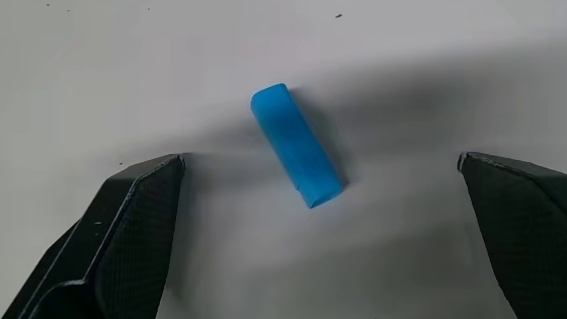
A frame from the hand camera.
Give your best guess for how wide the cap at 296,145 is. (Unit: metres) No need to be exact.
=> About 0.01 metres.
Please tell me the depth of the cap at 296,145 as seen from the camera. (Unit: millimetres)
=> About 103 millimetres.
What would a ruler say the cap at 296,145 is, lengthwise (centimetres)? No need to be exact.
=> About 3 centimetres.
